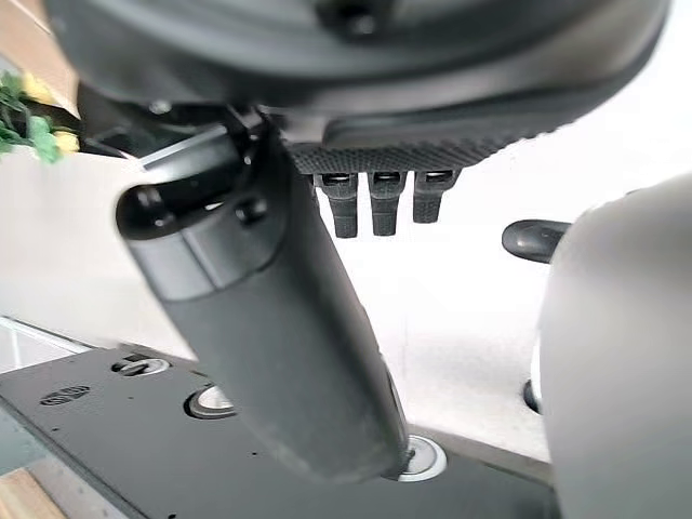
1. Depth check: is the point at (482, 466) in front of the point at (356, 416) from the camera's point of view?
No.
